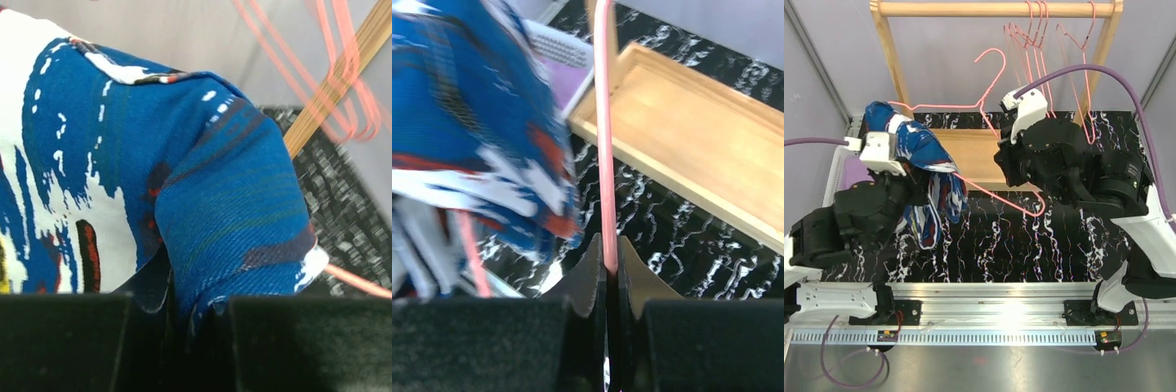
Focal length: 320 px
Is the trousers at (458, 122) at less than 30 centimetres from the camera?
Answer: yes
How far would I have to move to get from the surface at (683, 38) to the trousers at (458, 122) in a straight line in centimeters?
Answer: 72.7 centimetres
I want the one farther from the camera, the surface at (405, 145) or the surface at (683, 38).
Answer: the surface at (683, 38)
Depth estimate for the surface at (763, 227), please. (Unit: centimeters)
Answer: 52.0 centimetres
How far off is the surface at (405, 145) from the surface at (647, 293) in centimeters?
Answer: 14.4 centimetres
